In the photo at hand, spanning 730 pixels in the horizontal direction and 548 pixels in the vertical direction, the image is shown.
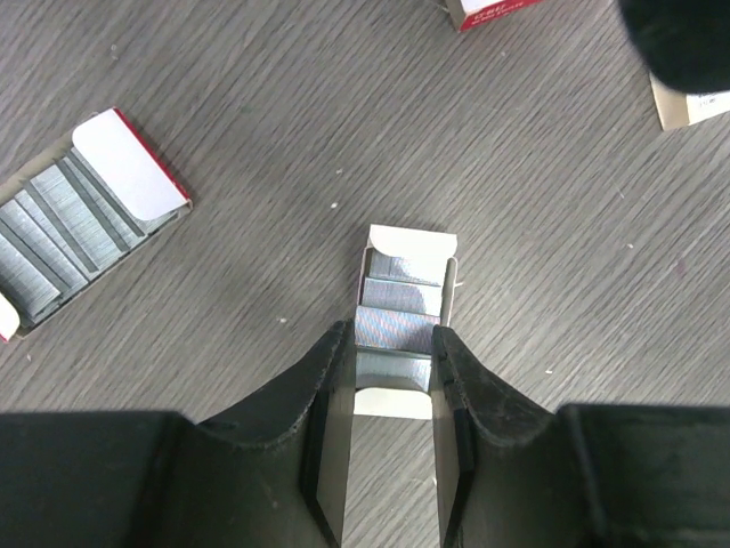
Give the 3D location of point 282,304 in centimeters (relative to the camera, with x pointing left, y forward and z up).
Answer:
(2.9, 17.7, -1.1)

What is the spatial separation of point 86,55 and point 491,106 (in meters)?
0.134

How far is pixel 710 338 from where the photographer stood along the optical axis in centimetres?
18.4

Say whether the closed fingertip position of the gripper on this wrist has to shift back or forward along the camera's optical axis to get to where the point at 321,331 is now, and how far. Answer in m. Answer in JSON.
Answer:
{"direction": "forward", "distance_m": 0.030}

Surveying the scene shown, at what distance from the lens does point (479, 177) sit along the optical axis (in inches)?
6.80

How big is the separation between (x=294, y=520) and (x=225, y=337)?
0.120 metres

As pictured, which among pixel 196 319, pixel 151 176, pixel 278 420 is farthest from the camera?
pixel 196 319

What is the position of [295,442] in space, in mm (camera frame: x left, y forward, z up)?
(9, 65, -22)

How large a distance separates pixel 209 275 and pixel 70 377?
61 mm

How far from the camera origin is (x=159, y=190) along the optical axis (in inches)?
6.11

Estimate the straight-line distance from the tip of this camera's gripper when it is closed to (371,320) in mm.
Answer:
9

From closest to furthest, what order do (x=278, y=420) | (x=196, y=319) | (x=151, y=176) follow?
(x=278, y=420) → (x=151, y=176) → (x=196, y=319)

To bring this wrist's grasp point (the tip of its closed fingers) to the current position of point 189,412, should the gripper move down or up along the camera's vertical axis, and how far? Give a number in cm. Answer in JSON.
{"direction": "down", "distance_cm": 3.1}

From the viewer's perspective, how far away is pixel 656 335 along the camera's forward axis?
0.183 m

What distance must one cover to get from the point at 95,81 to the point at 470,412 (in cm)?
16.0

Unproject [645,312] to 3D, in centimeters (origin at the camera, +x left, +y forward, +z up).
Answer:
(-10.8, 18.1, -1.5)

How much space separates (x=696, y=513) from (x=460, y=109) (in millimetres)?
159

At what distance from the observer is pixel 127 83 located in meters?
0.166

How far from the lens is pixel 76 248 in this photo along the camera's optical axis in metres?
0.162

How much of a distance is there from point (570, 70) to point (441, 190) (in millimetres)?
62

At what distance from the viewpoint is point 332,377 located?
100mm

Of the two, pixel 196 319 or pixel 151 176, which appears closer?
pixel 151 176

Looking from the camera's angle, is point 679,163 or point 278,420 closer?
point 278,420

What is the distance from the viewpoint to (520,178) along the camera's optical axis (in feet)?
0.568

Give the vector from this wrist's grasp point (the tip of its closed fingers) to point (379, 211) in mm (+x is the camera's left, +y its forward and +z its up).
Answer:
(3, 24, 41)

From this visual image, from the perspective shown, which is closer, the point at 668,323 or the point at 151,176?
the point at 151,176

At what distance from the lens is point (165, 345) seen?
0.178m
